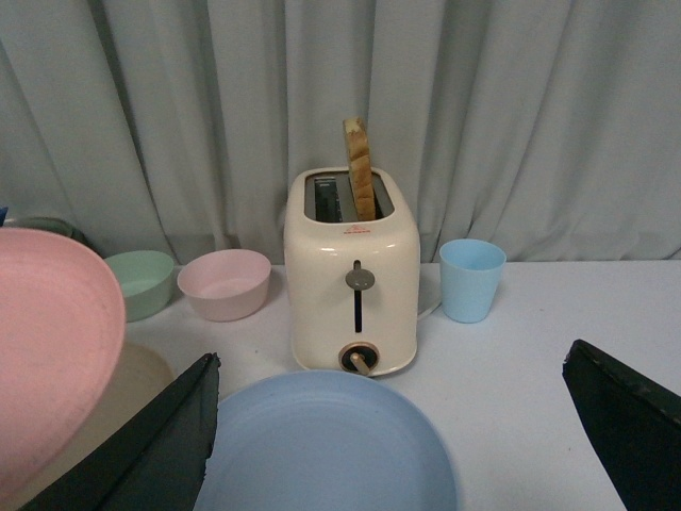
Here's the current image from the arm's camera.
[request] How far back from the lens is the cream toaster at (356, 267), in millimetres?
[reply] 363mm.
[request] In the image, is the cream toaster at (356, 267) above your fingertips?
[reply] Yes.
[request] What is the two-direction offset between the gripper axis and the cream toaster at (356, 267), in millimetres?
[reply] 5mm to the right, 117mm down.
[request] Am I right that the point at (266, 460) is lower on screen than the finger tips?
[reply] Yes.
